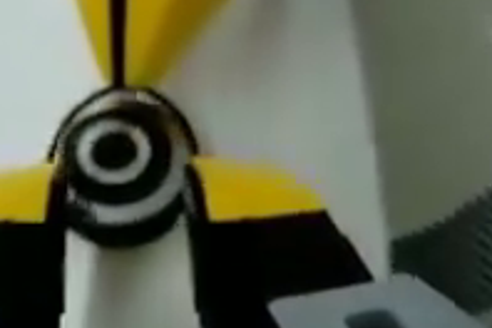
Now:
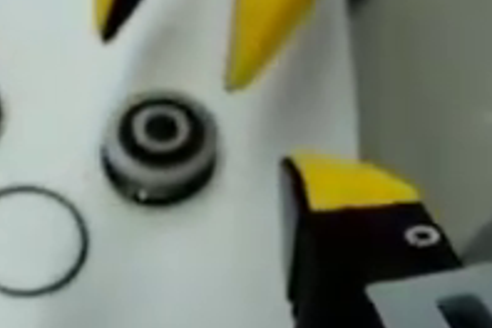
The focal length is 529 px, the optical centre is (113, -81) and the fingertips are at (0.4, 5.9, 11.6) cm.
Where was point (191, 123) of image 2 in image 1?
[152, 138]
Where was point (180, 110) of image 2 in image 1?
[134, 123]
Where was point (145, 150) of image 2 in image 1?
[98, 182]
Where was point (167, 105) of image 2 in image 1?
[117, 119]
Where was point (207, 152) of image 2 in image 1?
[177, 172]
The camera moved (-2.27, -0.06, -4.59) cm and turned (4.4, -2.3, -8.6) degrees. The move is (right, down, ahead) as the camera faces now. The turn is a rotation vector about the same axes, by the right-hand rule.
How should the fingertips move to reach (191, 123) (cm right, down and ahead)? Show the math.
Same point in image 1: (152, 138)
Lens distortion: large, but it mostly cancels out here
Without the rotation = (152, 138) rotated by (-4.4, 2.3, 8.6) degrees = (137, 193)
Shift in y = 193 - 123 = 70 px
Pixels from centre = 193 - (-81) = 274 px
Depth = (focal length * move down - pixels from centre * move ahead) / shift = (529 * (-0.06) - 274 * (-4.59)) / 70 = (-31.74 - (-1257.66)) / 70 = 1225.92 / 70 = 17.5 cm
Right of the camera: about 2.8 cm
Down from the camera: about 7.2 cm
From the fingertips = (right, down, depth) - fingertips = (2.8, 7.2, 17.5) - (0.4, 5.9, 11.6) = (2.4, 1.3, 5.9) cm
Is that point where the fingertips would close? no
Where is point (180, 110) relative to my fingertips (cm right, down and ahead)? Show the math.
Same point in image 1: (134, 123)
Lens distortion: large, but it mostly cancels out here
Without the rotation = (134, 123) rotated by (-4.4, 2.3, 8.6) degrees = (121, 174)
Shift in y = 174 - 110 = 64 px
Pixels from centre = 174 - (-81) = 255 px
Depth = (focal length * move down - pixels from centre * move ahead) / shift = (529 * (-0.06) - 255 * (-4.59)) / 64 = (-31.74 - (-1170.45)) / 64 = 1138.71 / 64 = 17.8 cm
Right of the camera: about 2.4 cm
Down from the camera: about 6.8 cm
From the fingertips = (right, down, depth) - fingertips = (2.4, 6.8, 17.8) - (0.4, 5.9, 11.6) = (2.0, 0.9, 6.2) cm
Is that point where the fingertips would close? no
